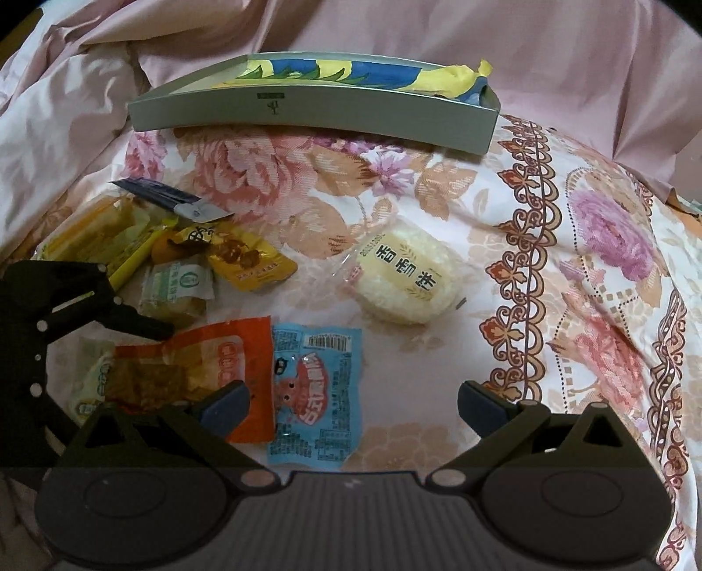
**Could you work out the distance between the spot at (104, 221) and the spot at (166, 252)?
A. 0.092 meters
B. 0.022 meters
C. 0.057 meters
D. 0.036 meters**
A

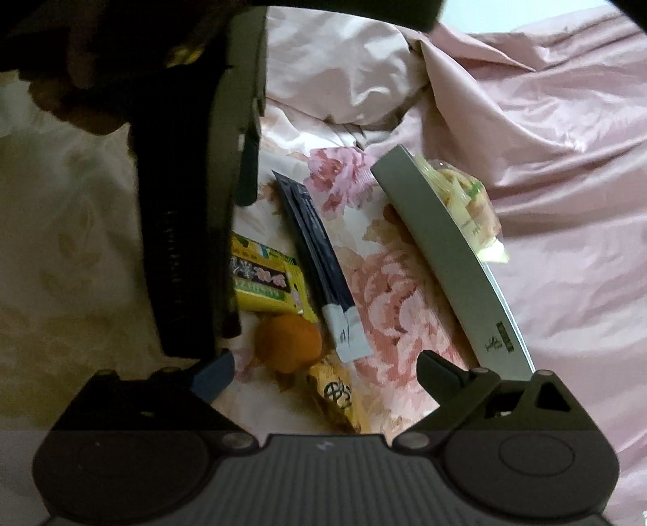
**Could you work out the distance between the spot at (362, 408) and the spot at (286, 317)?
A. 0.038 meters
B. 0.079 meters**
B

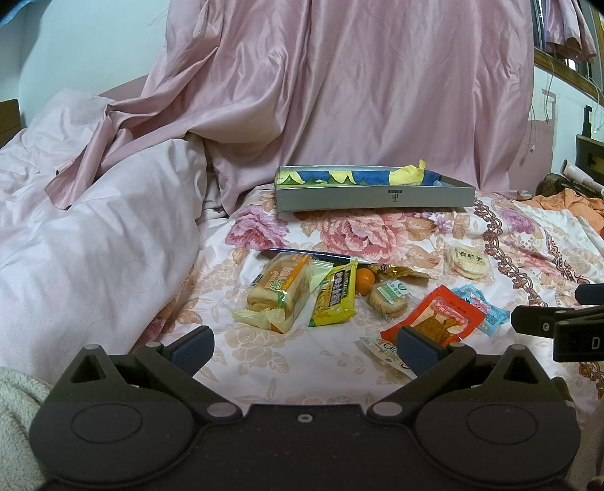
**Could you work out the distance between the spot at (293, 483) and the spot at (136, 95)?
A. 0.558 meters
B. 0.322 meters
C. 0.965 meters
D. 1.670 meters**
C

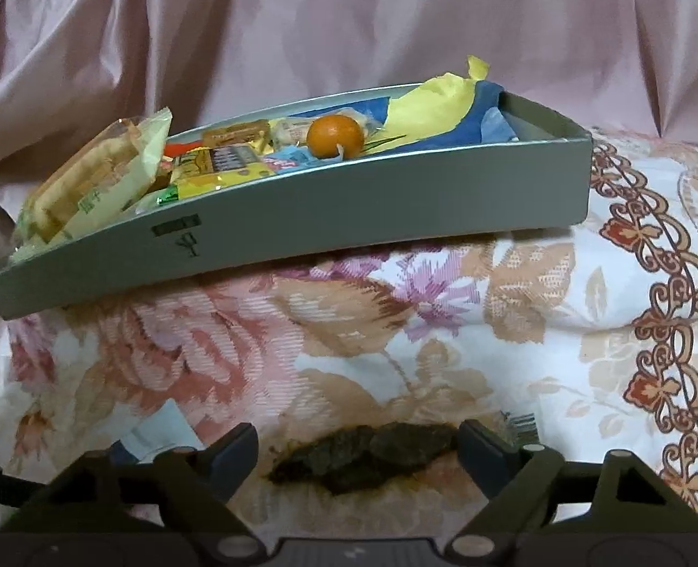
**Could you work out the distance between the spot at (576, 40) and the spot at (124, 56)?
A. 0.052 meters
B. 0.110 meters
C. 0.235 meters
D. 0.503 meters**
D

